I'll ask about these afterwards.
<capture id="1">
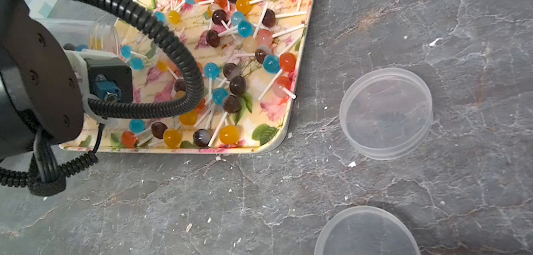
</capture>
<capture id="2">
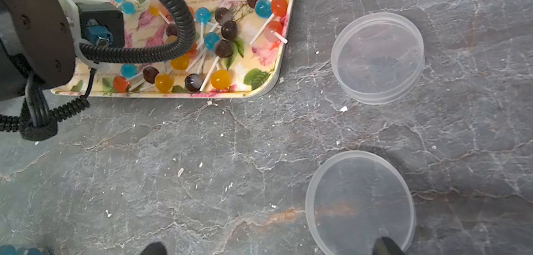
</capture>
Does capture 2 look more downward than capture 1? Yes
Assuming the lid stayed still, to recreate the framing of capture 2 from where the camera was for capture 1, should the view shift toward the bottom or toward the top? Toward the bottom
